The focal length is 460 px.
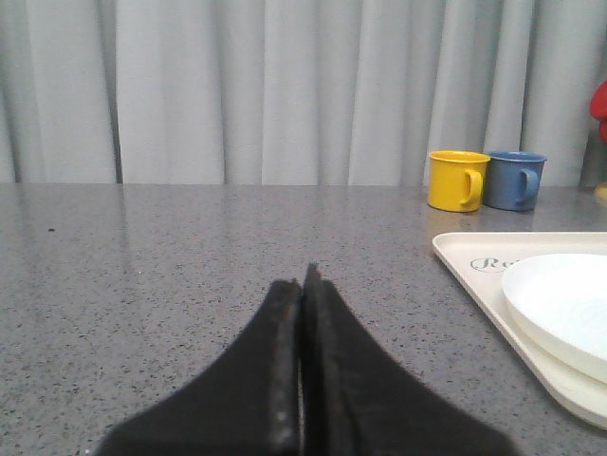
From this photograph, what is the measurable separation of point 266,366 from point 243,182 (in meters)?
0.667

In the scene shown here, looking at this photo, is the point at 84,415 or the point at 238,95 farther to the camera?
the point at 238,95

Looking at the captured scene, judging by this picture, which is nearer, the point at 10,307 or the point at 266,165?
the point at 10,307

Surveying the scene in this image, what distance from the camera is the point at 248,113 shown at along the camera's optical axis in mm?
704

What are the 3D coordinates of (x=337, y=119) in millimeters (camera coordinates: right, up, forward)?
(51, 135, 717)

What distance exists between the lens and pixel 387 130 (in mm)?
717

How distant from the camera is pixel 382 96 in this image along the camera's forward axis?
70.0 cm

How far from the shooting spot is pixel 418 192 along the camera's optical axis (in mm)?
699

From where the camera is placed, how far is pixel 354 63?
0.693 meters

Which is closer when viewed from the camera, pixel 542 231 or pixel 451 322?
pixel 451 322

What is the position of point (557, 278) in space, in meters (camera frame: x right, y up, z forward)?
(0.210, -0.060, 0.389)

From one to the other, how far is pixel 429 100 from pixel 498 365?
0.511 m

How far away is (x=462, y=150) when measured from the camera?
730 mm

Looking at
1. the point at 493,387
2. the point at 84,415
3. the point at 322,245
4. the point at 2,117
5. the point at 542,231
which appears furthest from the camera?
the point at 2,117

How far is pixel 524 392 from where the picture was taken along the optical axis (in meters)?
0.262

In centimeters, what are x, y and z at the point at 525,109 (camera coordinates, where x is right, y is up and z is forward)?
(35.3, 15.4, 74.6)

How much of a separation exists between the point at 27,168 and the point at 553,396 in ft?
2.388

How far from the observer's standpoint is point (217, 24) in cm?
66.9

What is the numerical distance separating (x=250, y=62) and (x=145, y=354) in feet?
1.633

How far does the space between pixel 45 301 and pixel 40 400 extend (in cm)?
12.2

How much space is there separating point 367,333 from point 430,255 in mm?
383

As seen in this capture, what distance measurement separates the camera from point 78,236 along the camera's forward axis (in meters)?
0.494

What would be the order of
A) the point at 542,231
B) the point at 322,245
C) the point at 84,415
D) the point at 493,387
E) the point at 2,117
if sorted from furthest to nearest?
1. the point at 2,117
2. the point at 542,231
3. the point at 322,245
4. the point at 493,387
5. the point at 84,415
